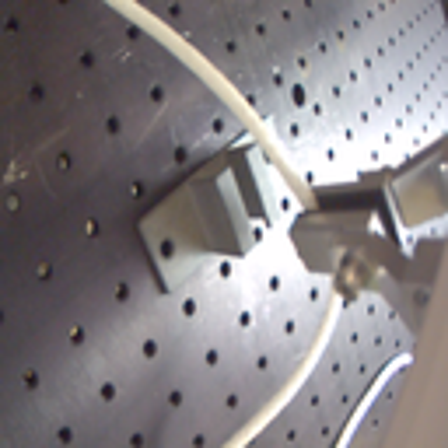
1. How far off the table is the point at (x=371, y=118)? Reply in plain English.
It's 0.000 metres up.
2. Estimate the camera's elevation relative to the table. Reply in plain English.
The camera is at 0.153 metres.
